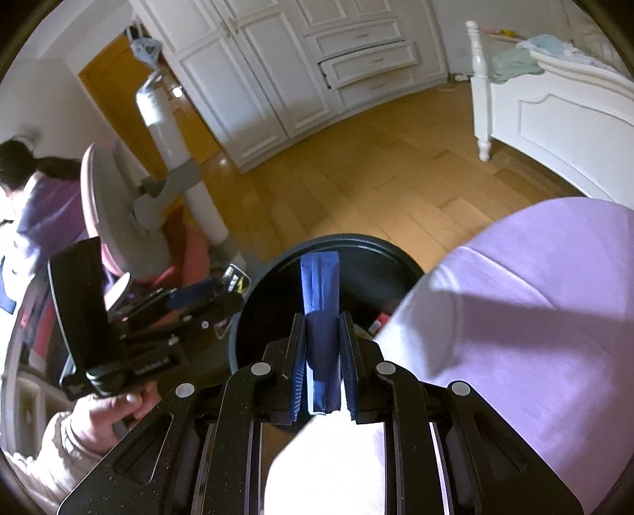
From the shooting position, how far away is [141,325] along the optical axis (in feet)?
0.58

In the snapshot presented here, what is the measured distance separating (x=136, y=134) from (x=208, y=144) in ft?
2.89

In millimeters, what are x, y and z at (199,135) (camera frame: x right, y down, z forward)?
(-1267, -1375, 2146)

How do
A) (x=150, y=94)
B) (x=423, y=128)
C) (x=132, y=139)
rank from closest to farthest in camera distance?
1. (x=150, y=94)
2. (x=423, y=128)
3. (x=132, y=139)

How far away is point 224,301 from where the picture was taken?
0.580ft

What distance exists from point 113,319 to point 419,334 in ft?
0.80

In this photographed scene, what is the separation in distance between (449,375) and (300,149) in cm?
174.0

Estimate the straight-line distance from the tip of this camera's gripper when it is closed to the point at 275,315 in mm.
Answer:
273

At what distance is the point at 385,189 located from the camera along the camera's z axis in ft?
3.46

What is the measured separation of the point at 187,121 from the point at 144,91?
2161 millimetres

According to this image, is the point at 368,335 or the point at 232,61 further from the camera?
the point at 232,61

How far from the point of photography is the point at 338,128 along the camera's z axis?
1640 millimetres

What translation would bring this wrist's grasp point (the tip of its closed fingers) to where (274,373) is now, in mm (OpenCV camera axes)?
(-16, 1, -52)

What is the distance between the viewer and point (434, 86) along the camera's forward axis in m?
1.69

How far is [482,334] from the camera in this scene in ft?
0.41

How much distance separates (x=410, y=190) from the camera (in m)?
1.00

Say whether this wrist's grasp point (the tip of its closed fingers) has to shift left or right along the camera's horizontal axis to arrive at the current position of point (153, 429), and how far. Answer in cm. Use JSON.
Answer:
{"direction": "left", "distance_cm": 5.0}

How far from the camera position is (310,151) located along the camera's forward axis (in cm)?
154.2

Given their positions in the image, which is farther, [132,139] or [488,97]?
[132,139]

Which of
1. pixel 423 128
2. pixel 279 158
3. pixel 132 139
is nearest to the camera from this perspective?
pixel 423 128

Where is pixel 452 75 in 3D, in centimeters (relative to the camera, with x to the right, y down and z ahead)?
(134.5, -189.4, 163.1)

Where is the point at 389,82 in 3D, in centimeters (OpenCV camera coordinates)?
(59.4, -150.3, 157.1)

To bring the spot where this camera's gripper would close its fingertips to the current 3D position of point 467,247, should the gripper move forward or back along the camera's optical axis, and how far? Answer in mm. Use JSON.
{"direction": "forward", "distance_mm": 33}

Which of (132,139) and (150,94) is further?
(132,139)

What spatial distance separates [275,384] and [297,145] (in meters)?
1.85

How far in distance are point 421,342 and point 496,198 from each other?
100.0cm

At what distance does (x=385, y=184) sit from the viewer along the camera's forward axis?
1.08 metres
